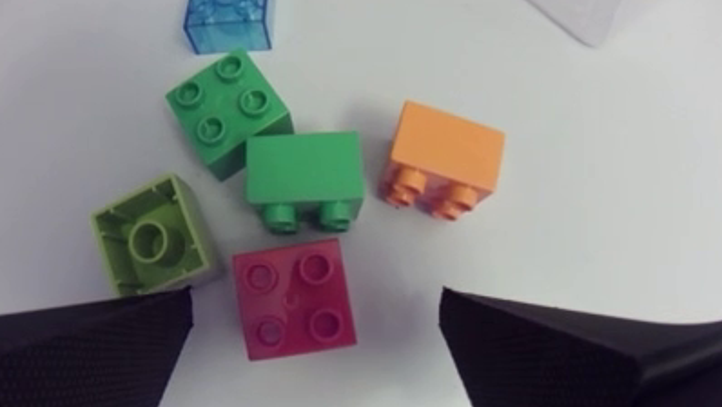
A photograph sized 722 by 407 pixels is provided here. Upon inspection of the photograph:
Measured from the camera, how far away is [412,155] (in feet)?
0.368

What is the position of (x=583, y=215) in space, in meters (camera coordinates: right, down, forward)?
(0.088, 0.005, 0.146)

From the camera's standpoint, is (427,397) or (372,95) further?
(372,95)

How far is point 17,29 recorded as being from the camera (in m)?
0.147

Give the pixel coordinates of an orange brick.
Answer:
[447,160]

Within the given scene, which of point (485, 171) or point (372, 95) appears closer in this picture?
point (485, 171)

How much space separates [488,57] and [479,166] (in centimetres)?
6.9

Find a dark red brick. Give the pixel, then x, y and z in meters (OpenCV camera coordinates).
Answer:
(294,297), at (-0.018, 0.026, 0.112)

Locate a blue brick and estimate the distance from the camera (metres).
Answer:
[233, 6], 0.134 metres

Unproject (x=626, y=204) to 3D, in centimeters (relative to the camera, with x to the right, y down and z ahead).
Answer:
(11.3, 0.1, 14.8)

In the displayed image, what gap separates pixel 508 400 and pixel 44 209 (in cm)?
17.0

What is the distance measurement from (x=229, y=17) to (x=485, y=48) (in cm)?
10.2

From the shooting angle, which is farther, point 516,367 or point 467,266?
point 467,266

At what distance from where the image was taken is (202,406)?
120mm

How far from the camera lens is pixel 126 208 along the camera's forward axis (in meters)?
0.115

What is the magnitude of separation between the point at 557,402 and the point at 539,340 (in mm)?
12

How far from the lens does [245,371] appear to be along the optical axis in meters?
0.125

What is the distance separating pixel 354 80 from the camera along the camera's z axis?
0.150m

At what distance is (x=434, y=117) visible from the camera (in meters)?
0.115

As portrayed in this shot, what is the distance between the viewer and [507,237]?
5.56 inches
